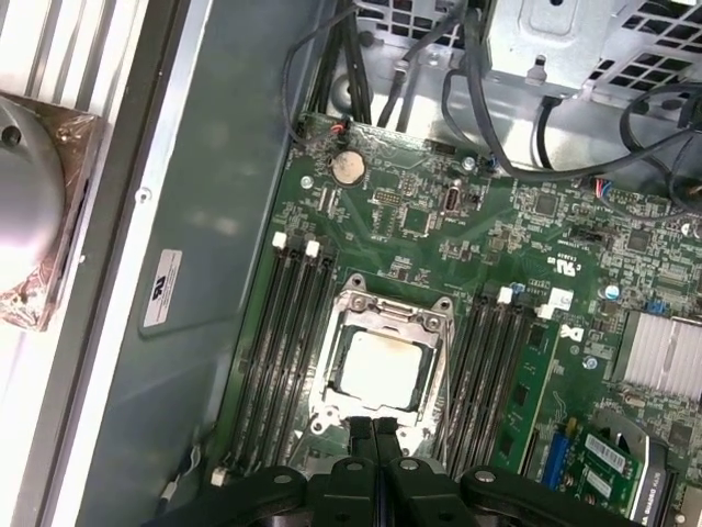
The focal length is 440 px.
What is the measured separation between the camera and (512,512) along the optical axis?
0.100 m

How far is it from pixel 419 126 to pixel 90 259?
0.218 meters

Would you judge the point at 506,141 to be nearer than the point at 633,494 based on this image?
No

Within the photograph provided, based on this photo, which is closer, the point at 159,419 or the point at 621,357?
the point at 159,419

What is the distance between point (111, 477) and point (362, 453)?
109 millimetres

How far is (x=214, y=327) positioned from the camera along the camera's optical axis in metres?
0.233

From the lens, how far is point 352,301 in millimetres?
265

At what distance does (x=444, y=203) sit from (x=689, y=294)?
0.156 m

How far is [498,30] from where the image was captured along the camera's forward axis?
0.186 m

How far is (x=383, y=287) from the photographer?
10.60 inches

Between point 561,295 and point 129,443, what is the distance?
0.788 feet

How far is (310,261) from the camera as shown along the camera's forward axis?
10.44 inches

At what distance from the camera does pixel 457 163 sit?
0.268 meters

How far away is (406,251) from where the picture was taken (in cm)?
26.9

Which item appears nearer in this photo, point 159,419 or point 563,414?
point 159,419

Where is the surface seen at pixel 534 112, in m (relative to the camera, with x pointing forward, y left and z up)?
(0.277, -0.119, 0.100)

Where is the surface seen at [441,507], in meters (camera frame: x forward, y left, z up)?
(0.092, -0.020, -0.051)
